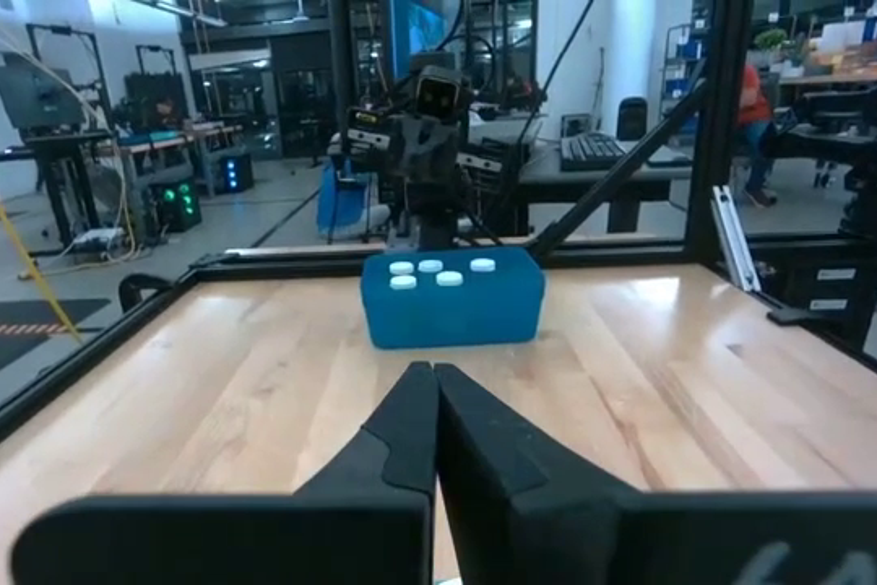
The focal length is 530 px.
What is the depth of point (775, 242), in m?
0.72
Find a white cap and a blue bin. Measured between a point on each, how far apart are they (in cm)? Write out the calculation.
White cap: at (450, 278), depth ≈ 53.7 cm
Blue bin: at (478, 314), depth ≈ 51.7 cm
Difference across the image ≈ 4.3 cm
Depth difference = 53.7 - 51.7 = 2.0 cm
Distance = sqrt(difference across the image^2 + depth difference^2) = sqrt(4.3^2 + 2.0^2) = 4.7 cm
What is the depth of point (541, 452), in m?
0.07
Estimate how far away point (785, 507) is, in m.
0.04
